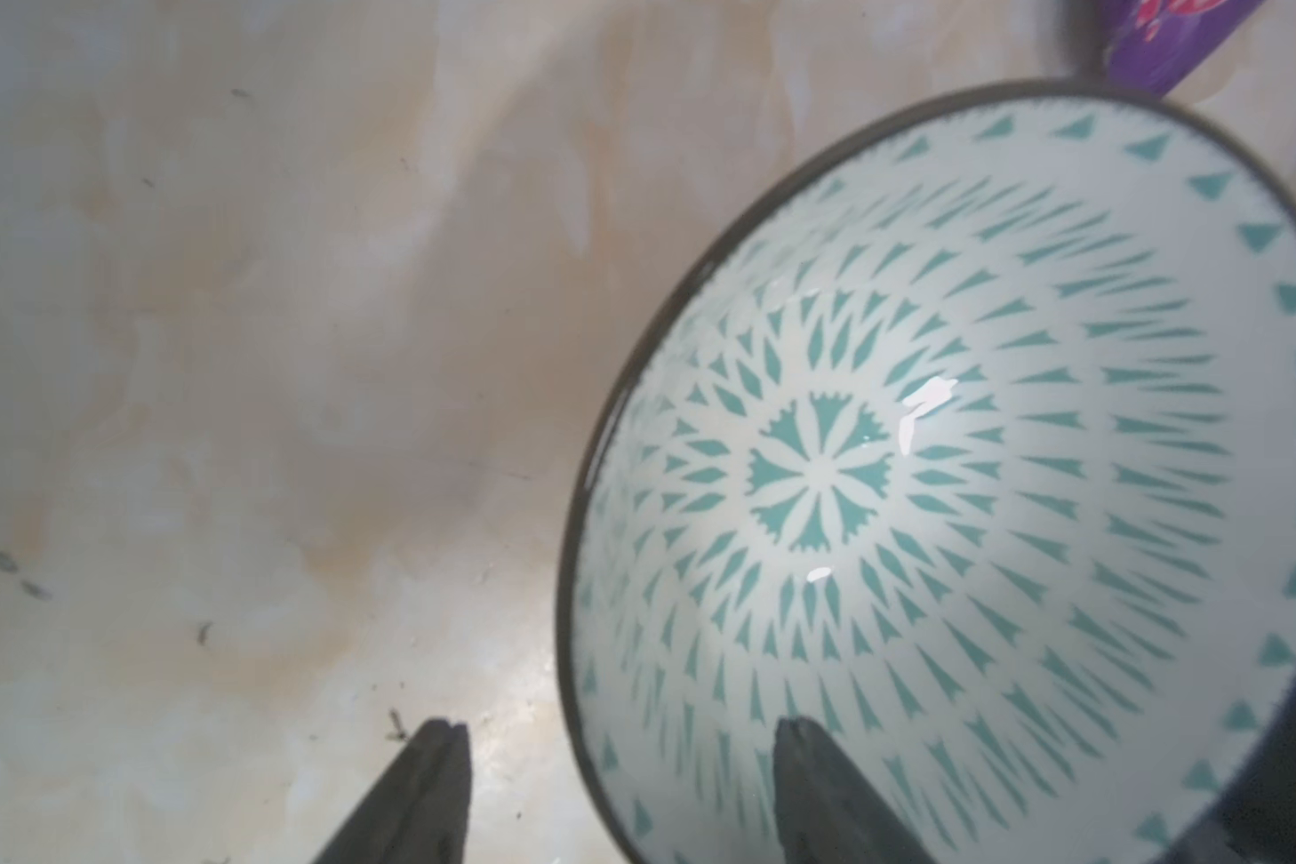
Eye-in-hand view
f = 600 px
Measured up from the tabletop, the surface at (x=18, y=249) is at zero inches.
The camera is five inches above the tabletop.
